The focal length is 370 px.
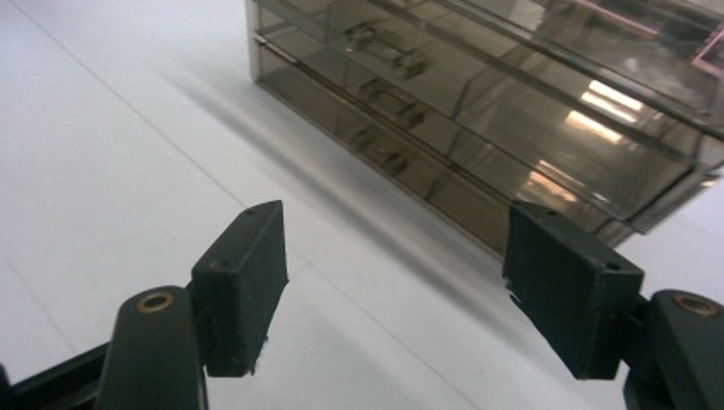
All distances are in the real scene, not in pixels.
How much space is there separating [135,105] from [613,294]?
265 millimetres

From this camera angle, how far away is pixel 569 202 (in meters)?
0.16

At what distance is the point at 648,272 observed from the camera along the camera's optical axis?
8.19 inches

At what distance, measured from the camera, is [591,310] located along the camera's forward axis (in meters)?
0.07

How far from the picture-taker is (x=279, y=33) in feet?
0.72

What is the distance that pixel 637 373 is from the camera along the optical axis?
6.5 cm

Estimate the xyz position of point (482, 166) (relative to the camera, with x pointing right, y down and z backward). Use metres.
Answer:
(0.057, -0.018, -0.175)

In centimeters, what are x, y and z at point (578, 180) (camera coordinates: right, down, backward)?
(8.8, -1.0, -15.0)

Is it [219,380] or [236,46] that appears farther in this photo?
[236,46]

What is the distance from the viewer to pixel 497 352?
16.8 centimetres

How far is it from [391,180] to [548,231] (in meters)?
0.14

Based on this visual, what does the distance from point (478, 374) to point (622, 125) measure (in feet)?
0.37

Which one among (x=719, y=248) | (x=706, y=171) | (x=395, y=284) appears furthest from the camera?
(x=719, y=248)

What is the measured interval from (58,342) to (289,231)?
10.3cm

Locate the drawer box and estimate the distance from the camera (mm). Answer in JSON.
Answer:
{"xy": [478, 111], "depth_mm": 162}

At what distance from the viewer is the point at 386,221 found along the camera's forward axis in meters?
0.20

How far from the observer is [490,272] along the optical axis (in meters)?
0.19
